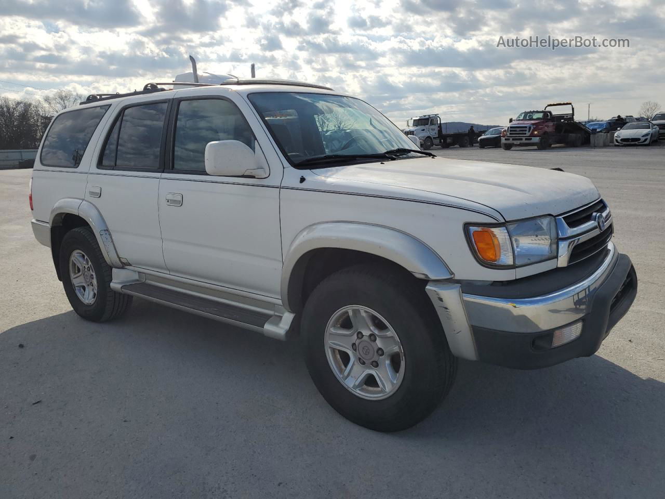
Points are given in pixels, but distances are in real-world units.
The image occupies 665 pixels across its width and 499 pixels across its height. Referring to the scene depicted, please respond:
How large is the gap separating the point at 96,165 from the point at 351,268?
2.86 metres

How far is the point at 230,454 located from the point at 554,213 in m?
2.08

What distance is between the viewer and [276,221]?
135 inches

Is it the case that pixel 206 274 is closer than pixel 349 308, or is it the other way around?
pixel 349 308

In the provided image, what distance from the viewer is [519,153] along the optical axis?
2839cm

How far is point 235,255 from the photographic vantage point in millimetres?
3715

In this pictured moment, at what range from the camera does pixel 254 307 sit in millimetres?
3727

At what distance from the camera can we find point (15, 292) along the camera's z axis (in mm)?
6176

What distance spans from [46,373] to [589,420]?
11.8 feet

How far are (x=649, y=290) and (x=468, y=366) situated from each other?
2345 millimetres

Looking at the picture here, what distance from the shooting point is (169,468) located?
9.44 ft

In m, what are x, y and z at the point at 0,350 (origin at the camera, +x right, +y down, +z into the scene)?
(-2.65, 0.81, 4.55)

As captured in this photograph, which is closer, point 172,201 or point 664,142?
point 172,201

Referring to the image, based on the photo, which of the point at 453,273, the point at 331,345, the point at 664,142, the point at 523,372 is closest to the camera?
the point at 453,273

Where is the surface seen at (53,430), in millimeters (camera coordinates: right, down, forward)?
(-1606, 1041, 3277)

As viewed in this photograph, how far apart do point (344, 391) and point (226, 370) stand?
117cm

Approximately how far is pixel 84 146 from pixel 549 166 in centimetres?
1819

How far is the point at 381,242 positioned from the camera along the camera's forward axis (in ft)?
9.40

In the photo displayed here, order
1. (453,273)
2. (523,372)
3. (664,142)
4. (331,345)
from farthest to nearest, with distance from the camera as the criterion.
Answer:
(664,142), (523,372), (331,345), (453,273)

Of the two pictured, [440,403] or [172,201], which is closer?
[440,403]

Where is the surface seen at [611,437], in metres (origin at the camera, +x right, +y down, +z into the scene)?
(1.47, 0.99, 3.00)

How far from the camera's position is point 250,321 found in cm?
361

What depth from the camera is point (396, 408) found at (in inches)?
118
